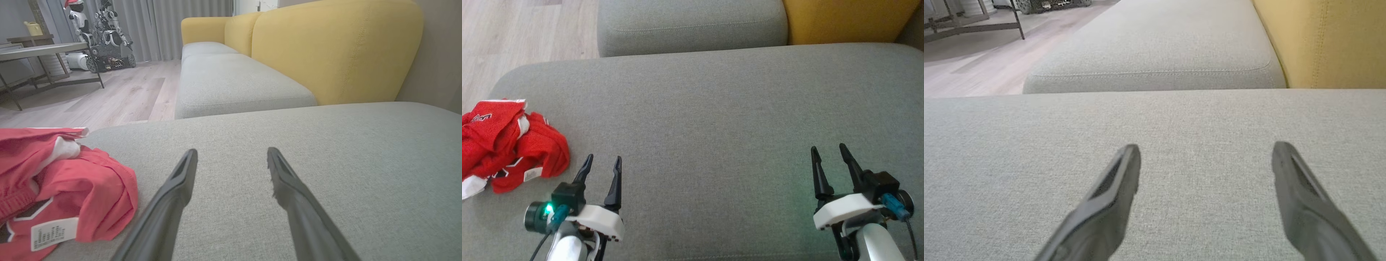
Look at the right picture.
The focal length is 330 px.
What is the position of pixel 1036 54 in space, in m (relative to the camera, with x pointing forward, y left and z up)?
(2.029, 0.685, 0.442)

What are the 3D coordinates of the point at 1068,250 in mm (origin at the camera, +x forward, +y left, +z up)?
(72, 18, -25)

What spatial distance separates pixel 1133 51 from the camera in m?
0.709

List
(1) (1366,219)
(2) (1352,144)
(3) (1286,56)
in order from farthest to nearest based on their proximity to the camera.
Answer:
(3) (1286,56)
(2) (1352,144)
(1) (1366,219)

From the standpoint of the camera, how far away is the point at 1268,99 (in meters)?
0.409

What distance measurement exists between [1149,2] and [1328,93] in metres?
0.810

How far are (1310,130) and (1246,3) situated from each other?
0.907 m

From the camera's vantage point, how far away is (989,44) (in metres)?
2.344

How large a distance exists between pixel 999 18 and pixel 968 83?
1.728 meters

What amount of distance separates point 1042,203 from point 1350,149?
27.9 centimetres

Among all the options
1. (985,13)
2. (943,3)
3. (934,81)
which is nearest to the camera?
(934,81)

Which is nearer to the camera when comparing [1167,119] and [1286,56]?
[1167,119]

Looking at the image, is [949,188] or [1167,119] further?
[1167,119]

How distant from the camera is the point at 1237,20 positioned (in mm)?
857

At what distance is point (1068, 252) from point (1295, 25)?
0.652 meters

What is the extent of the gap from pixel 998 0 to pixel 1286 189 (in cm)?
401.0

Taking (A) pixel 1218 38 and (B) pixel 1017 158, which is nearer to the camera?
(B) pixel 1017 158

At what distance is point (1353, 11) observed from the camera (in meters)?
0.481

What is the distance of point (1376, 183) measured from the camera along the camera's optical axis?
0.811 feet

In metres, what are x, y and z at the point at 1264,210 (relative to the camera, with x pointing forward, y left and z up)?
(0.240, -0.083, -0.061)

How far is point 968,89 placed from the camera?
5.420ft

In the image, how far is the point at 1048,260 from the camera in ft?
0.229

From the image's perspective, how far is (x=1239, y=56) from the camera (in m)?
0.660
